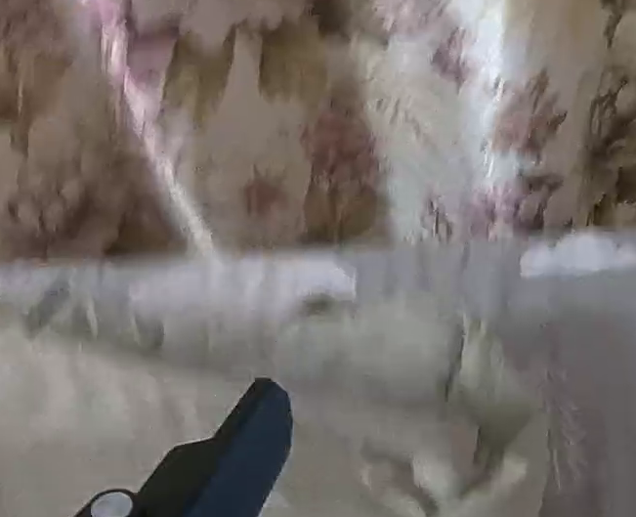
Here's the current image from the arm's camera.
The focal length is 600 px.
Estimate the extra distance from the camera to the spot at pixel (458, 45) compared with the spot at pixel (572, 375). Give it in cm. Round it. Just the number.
8

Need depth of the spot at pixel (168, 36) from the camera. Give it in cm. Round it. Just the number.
39

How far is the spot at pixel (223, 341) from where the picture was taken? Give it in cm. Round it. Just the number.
36

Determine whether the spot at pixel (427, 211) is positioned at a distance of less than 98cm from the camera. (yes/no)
Yes

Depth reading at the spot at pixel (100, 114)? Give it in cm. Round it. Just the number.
53

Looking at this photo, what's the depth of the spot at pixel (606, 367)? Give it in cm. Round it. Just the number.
27

